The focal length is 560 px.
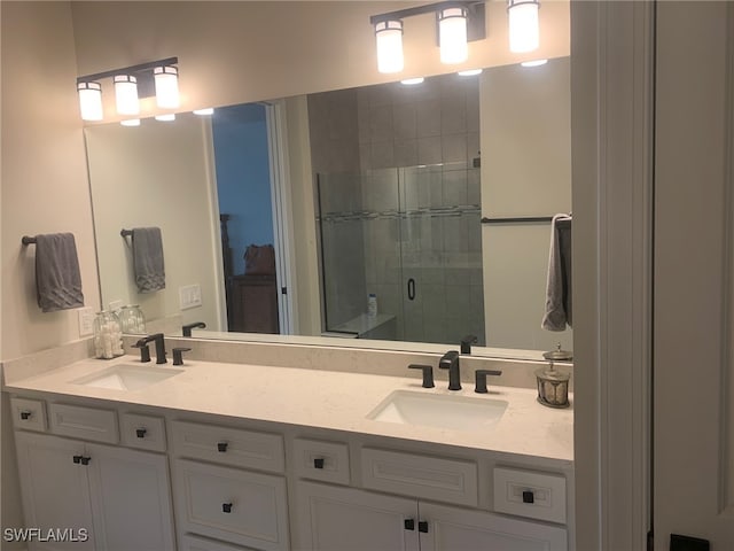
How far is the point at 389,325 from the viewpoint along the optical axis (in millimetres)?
2230

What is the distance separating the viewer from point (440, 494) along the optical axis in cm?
151

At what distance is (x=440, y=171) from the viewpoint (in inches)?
81.5

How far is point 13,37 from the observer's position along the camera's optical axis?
229 centimetres

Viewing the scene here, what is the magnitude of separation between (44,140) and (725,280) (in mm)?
2594

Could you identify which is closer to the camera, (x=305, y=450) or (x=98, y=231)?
(x=305, y=450)

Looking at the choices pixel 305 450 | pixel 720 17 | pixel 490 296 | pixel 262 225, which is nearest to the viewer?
pixel 720 17

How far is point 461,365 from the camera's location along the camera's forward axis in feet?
6.56

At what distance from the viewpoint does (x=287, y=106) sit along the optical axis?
7.38 ft

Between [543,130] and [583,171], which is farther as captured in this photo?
[543,130]

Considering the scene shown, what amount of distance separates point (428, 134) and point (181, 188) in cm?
125

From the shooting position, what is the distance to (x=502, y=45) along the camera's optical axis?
1.87 m

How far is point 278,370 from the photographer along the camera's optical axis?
7.49 feet

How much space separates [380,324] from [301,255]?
1.47 ft

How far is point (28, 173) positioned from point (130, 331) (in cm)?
83

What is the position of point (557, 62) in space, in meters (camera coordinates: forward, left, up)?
(1.81, -0.62, 0.69)

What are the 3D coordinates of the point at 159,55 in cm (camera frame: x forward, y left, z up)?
(242, 90, 96)

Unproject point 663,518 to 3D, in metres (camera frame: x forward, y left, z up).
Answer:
(0.94, -0.50, -0.41)

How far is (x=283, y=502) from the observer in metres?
1.73

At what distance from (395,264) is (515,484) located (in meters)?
1.04

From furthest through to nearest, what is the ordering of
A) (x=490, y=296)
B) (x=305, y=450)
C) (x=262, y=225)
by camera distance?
(x=262, y=225) > (x=490, y=296) > (x=305, y=450)

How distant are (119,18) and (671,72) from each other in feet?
7.86

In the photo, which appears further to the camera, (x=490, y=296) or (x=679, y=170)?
(x=490, y=296)
